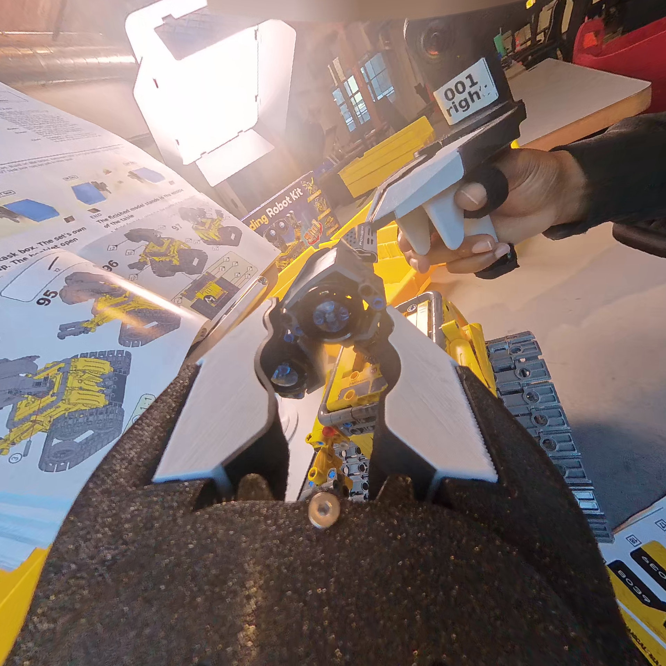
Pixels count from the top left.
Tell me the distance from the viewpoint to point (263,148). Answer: Its depth is about 0.645 m.
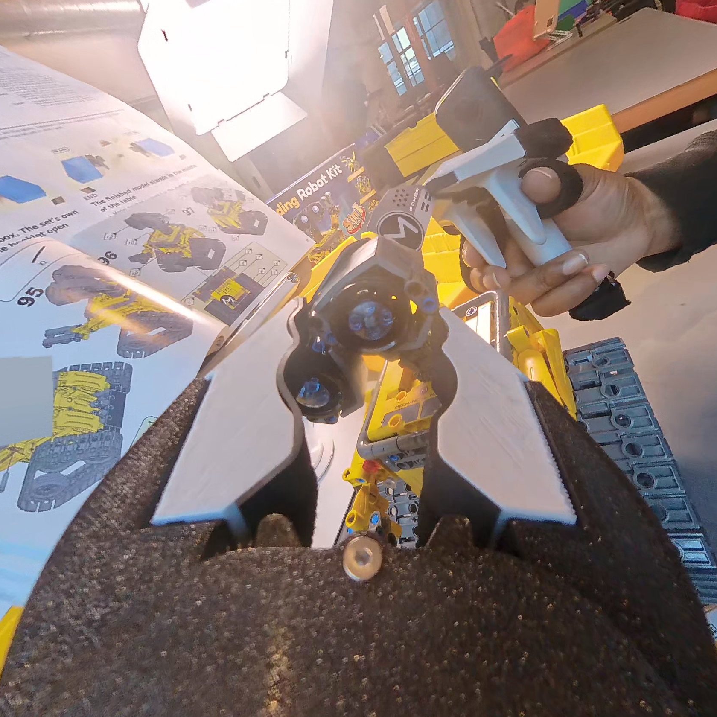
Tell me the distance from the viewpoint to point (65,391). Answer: Its depth is about 0.182 m.
